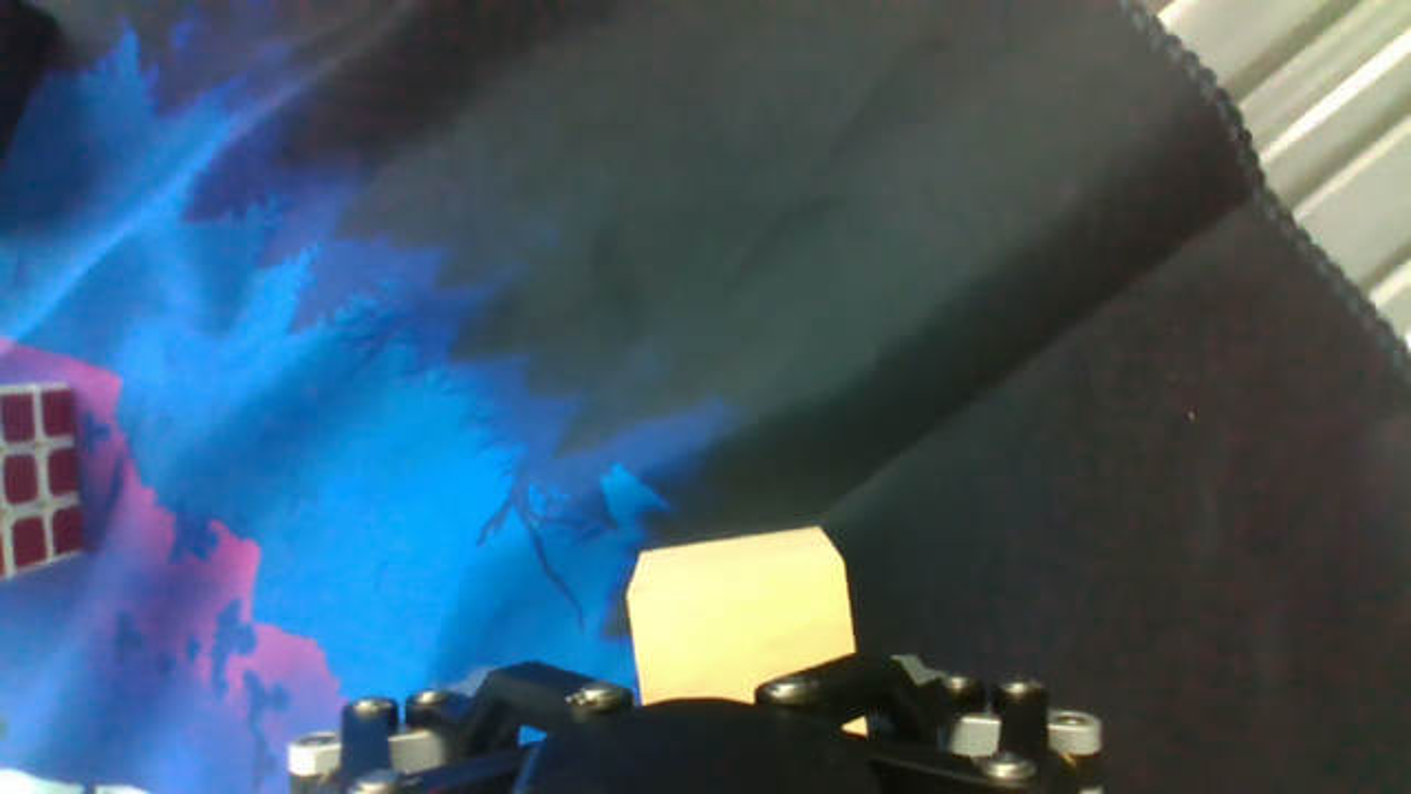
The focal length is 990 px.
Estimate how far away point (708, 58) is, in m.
0.32
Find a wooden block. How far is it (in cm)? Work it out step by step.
Pixel: (737, 603)
Edge pixels: (634, 635), (850, 604)
Size in pixels = sqrt((850 - 634)**2 + (635 - 604)**2) = 218 px
Real size ~ 6.0 cm
Depth = focal length * real size / size in pixels = 990 * 6.0 / 218 = 27.2 cm
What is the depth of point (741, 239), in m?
0.33
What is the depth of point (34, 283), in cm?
32.4
